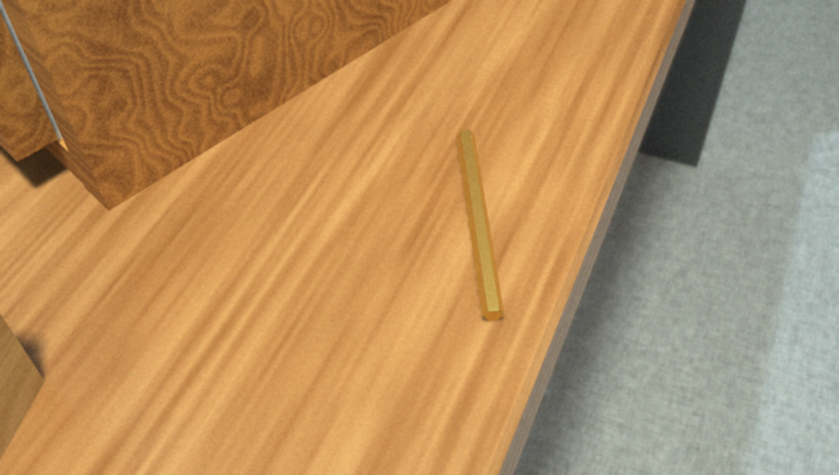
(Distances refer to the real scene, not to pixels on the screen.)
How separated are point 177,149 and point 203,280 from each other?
4.3cm

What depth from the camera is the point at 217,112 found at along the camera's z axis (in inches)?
9.72

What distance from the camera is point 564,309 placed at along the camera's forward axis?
217mm

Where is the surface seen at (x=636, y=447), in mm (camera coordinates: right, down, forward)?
(232, 225, 948)

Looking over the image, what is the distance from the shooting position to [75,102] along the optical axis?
212 mm

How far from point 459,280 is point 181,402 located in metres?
0.07

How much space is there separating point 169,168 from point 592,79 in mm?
127

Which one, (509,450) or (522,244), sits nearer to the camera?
(509,450)

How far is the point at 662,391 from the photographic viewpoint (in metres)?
0.99

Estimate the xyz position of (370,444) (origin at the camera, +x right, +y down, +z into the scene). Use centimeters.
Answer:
(-1.1, 4.5, 19.1)

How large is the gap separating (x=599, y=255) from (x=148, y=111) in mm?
943

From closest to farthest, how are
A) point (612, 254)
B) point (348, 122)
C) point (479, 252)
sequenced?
point (479, 252)
point (348, 122)
point (612, 254)

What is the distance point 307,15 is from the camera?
0.25 metres

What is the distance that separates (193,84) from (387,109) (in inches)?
2.25

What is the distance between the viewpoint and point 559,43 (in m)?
0.28

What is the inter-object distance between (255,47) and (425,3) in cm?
6.8

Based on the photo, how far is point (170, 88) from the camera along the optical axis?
0.23 metres

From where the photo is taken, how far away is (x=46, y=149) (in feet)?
0.83

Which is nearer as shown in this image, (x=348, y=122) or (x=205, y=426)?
(x=205, y=426)

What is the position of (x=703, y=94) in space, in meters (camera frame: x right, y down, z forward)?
(0.363, -0.182, 1.129)

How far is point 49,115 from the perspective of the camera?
0.763 feet

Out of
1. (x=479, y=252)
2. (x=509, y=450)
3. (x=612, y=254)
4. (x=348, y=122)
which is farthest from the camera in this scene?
(x=612, y=254)

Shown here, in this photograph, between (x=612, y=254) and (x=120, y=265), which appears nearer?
(x=120, y=265)
